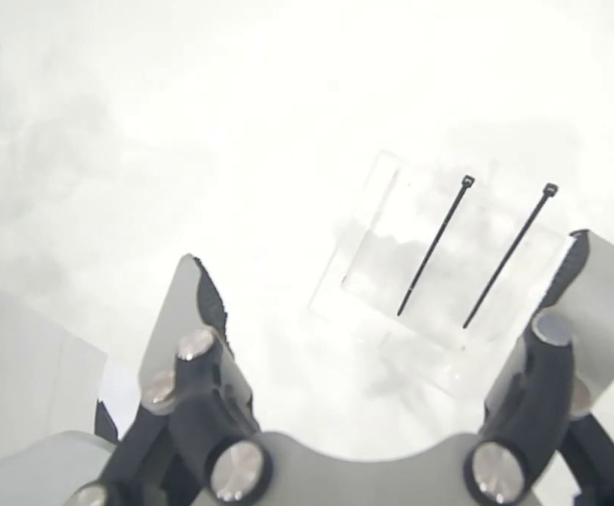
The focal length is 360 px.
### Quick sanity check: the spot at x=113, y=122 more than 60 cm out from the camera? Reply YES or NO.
NO.

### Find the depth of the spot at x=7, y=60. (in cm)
31.2 cm.

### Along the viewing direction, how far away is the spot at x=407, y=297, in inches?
7.7 in.

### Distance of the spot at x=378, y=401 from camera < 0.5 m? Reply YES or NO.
YES.

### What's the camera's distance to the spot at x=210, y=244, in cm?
25.5 cm.

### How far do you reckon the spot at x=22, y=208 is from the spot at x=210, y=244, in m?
0.186 m.

